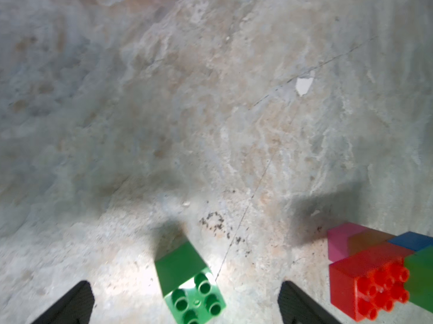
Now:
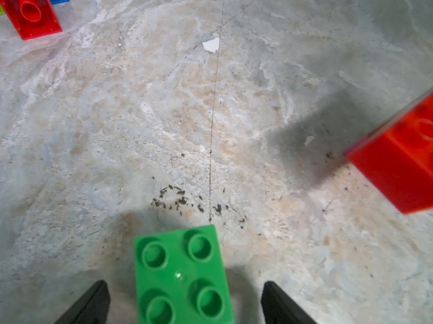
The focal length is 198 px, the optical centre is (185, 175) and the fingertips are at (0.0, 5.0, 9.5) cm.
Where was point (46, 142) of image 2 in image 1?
[136, 134]
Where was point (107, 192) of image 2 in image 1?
[173, 201]
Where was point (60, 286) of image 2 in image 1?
[128, 255]
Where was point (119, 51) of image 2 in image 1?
[224, 48]
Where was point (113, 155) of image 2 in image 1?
[185, 171]
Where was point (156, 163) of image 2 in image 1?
[213, 190]
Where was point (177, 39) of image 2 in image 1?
[279, 61]
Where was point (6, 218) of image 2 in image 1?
[96, 195]
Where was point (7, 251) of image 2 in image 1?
[95, 221]
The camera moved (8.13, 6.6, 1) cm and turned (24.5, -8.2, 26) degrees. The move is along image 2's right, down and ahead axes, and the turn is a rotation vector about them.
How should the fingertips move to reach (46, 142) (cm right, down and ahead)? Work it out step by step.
Match in image 1: (136, 134)
Lens distortion: small
Without the rotation = (136, 134) rotated by (-24.5, 8.2, -26) degrees = (170, 237)
Disparity in x = 170 − 46 = 124 px
Pixels from centre = 170 − 185 = -15 px
Depth = (focal length × move right − pixels from centre × move ahead) ÷ disparity = (198 × 8.13 − (-15) × 1) ÷ 124 = (1609.74 − (-15)) ÷ 124 = 1624.74 ÷ 124 = 13.1 cm
Right of the camera = (x − centre x) × depth ÷ focal length = (46 − 185) × 13.1 ÷ 198 = -9.2 cm
Down from the camera = (y − centre y) × depth ÷ focal length = (142 − 175) × 13.1 ÷ 198 = -2.2 cm
Offset = (right, down, depth) − fingertips = (-9.2, -2.2, 13.1) − (0.0, 5.0, 9.5) = (-9.2, -7.2, 3.6) cm
Between the fingers? no
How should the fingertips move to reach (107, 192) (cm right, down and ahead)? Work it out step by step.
Match in image 1: (173, 201)
Lens distortion: small
Without the rotation = (173, 201) rotated by (-24.5, 8.2, -26) degrees = (238, 292)
Disparity in x = 238 − 107 = 131 px
Pixels from centre = 238 − 185 = 53 px
Depth = (focal length × move right − pixels from centre × move ahead) ÷ disparity = (198 × 8.13 − 53 × 1) ÷ 131 = (1609.74 − 53) ÷ 131 = 1556.74 ÷ 131 = 11.9 cm
Right of the camera = (x − centre x) × depth ÷ focal length = (107 − 185) × 11.9 ÷ 198 = -4.7 cm
Down from the camera = (y − centre y) × depth ÷ focal length = (192 − 175) × 11.9 ÷ 198 = 1.0 cm
Offset = (right, down, depth) − fingertips = (-4.7, 1.0, 11.9) − (0.0, 5.0, 9.5) = (-4.7, -4.0, 2.4) cm
Between the fingers? no
